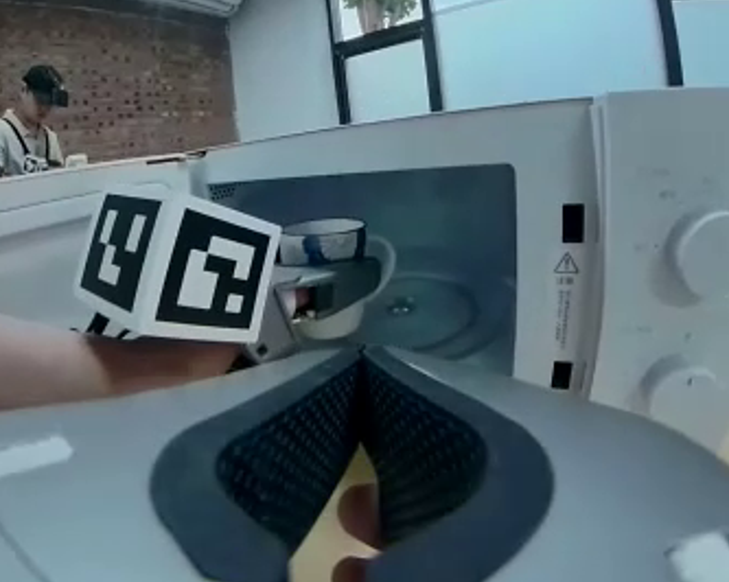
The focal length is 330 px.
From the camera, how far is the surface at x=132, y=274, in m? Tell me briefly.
It's 0.13 metres away.
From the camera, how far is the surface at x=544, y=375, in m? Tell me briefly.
It's 0.21 metres away.
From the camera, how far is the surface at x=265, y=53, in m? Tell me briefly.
It's 2.47 metres away.
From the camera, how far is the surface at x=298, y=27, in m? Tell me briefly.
It's 2.22 metres away.
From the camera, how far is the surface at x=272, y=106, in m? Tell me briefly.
It's 2.70 metres away.
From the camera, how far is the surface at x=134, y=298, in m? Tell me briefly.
It's 0.13 metres away.
